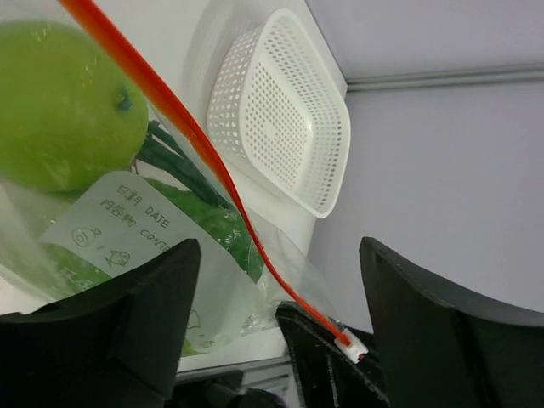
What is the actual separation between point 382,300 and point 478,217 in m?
0.68

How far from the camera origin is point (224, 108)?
16.68 inches

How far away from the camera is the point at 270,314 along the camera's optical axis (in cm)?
18.4

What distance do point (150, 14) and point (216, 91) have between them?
116 mm

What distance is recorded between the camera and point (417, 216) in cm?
74.1

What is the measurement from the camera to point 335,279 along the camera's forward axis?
0.78 m

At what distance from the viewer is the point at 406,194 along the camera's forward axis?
0.77 metres

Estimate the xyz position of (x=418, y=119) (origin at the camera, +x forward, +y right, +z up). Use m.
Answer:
(0.809, 0.349, 0.209)

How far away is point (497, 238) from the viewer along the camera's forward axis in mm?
655

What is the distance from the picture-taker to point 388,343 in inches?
4.34

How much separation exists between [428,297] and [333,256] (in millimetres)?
734

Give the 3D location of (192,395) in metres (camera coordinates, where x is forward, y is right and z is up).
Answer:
(0.496, -0.126, -0.288)

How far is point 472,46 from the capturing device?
694 millimetres

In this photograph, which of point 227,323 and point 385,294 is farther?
point 227,323

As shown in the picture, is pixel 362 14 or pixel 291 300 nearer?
pixel 291 300

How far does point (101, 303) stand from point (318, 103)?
2.122ft

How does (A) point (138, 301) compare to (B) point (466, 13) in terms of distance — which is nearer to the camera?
(A) point (138, 301)
